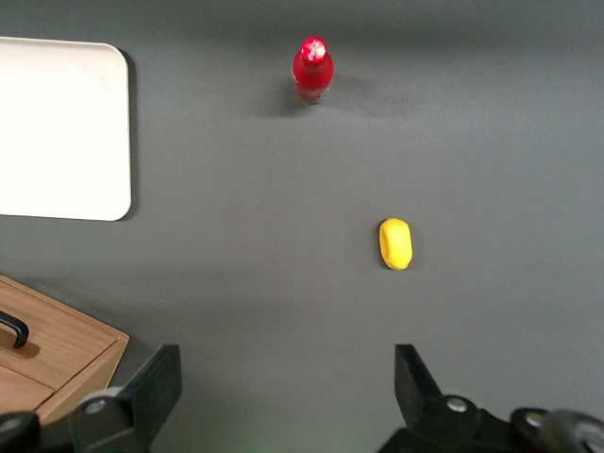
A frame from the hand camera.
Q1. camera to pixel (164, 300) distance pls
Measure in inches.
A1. 24.0 in

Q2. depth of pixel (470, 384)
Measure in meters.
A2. 0.639 m

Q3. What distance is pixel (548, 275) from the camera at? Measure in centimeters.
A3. 60.5 cm

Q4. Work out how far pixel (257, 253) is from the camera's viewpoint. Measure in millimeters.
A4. 597 mm

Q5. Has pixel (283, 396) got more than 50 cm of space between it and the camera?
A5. yep

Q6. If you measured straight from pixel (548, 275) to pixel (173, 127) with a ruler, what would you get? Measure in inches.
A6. 25.9 in

